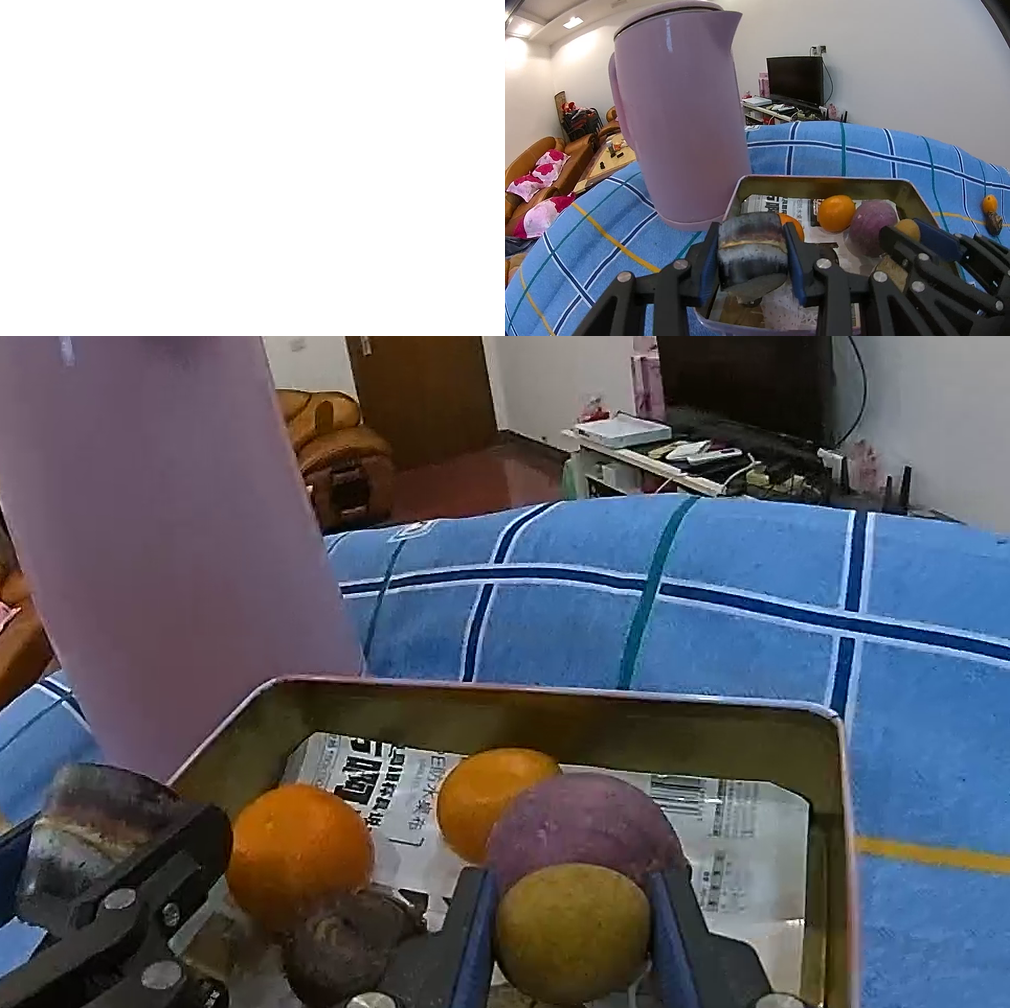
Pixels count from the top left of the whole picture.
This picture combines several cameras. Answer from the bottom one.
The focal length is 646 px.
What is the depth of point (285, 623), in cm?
23.4
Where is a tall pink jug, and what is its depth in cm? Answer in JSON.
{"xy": [153, 504], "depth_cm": 17.6}
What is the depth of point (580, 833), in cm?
14.0
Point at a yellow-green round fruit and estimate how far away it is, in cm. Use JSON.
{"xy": [573, 932], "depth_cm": 10.6}
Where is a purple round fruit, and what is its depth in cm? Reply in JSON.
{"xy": [582, 828], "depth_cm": 14.1}
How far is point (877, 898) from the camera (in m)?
0.170
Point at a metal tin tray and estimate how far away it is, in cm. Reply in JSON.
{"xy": [540, 705], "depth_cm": 20.1}
